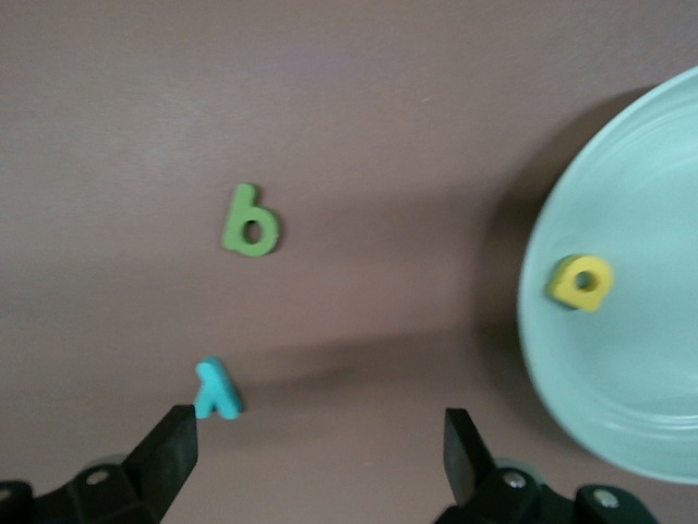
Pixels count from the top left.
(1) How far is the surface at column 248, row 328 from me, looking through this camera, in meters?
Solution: 0.218 m
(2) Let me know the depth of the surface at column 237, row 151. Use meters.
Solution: 0.199 m
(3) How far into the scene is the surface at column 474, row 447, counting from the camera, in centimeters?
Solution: 12.0 cm
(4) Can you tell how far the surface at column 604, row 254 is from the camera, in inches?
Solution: 8.0 in
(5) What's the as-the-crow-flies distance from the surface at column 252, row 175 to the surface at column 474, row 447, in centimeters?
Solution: 15.0 cm
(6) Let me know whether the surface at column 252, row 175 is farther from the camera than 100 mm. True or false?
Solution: true
